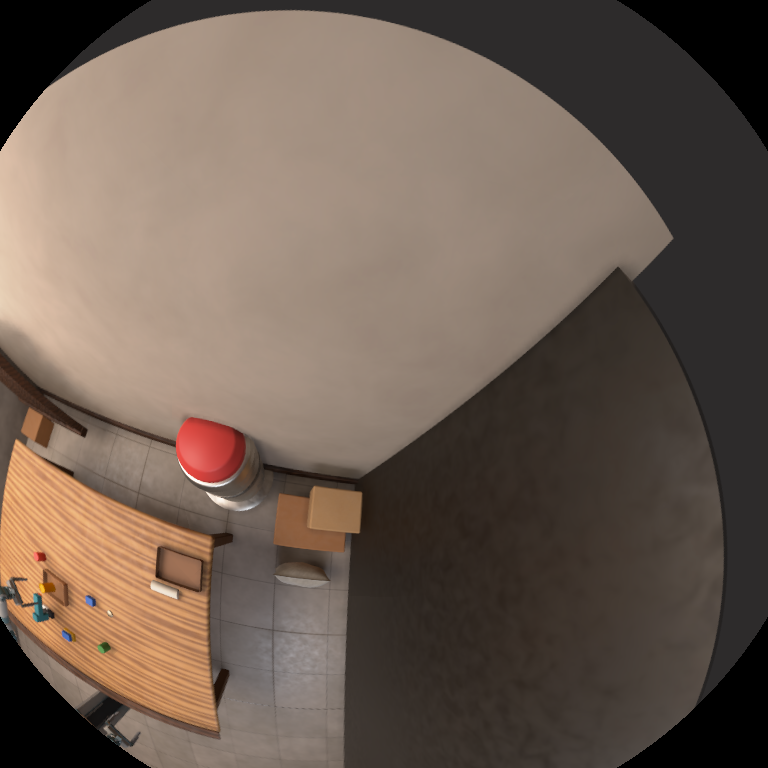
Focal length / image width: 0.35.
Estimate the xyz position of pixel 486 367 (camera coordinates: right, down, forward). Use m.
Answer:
(0.275, -0.044, 0.691)

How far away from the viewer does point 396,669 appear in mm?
716

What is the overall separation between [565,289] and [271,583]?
2.344m

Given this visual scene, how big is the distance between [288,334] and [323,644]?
7.479ft

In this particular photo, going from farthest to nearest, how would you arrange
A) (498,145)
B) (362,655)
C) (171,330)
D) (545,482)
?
(362,655) > (171,330) > (545,482) > (498,145)

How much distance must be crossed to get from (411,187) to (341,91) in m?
0.175

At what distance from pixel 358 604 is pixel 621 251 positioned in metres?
2.116

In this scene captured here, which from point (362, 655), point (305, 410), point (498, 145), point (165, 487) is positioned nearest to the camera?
point (498, 145)

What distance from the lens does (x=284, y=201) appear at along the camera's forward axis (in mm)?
332

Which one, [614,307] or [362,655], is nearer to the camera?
[614,307]

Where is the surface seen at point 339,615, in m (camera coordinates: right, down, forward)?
(-0.346, 1.799, 1.544)

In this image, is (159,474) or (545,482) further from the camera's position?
(159,474)

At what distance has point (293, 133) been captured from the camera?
23.8 centimetres

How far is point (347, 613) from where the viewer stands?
5.118 ft

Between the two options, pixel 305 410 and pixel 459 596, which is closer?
pixel 459 596

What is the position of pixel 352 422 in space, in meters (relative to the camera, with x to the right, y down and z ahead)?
(-0.123, 0.150, 1.046)

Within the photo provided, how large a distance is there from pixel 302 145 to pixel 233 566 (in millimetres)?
2328

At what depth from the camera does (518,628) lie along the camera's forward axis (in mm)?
373

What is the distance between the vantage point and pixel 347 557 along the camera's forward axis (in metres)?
1.819

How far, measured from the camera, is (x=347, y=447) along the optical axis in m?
1.333

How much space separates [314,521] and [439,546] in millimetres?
850

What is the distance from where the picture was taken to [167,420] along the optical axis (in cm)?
125.1

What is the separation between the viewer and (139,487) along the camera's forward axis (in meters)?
1.451
